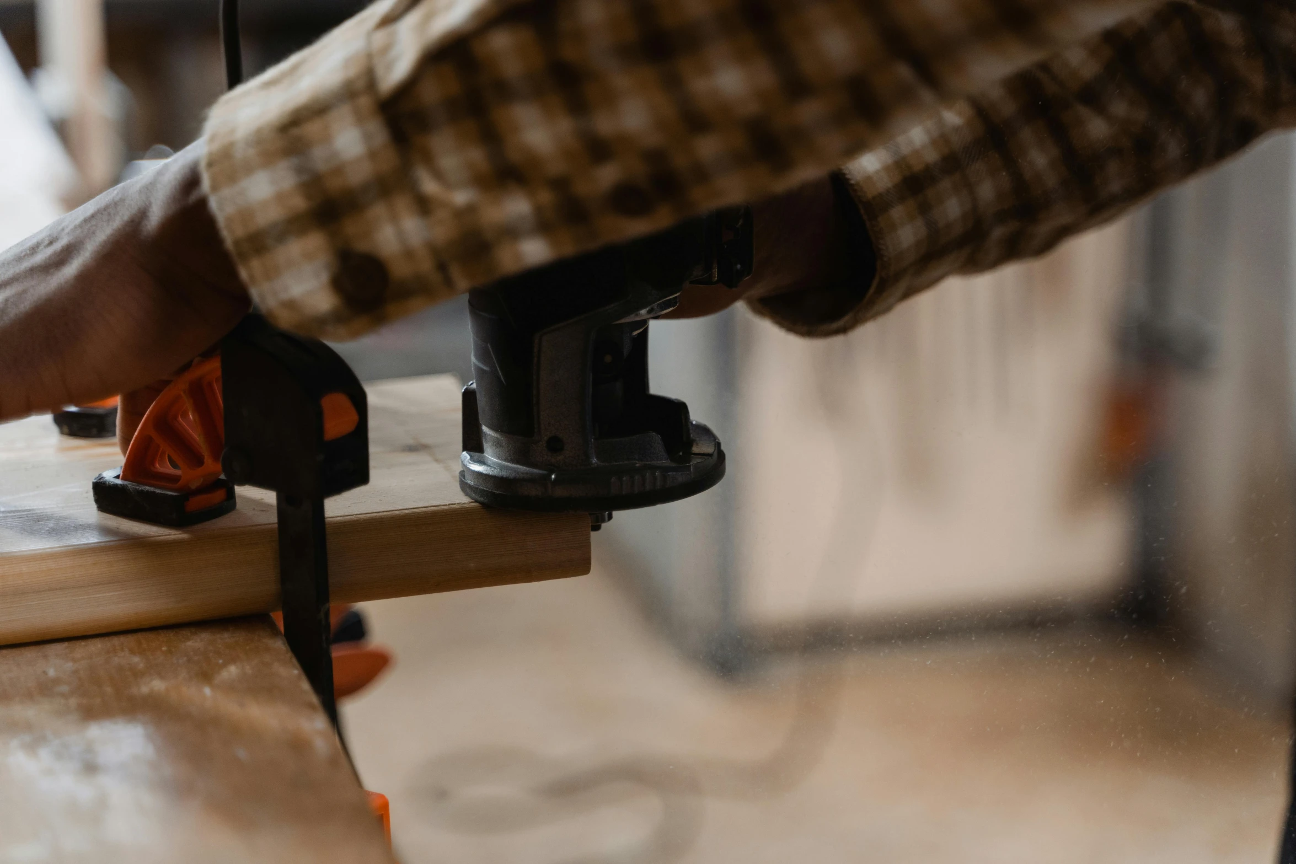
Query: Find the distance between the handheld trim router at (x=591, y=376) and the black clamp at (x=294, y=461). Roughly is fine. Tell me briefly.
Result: Close to 115 mm.
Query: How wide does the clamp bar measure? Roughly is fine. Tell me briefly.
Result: About 17 mm.
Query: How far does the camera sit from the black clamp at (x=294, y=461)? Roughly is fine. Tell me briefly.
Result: It's about 498 mm away.
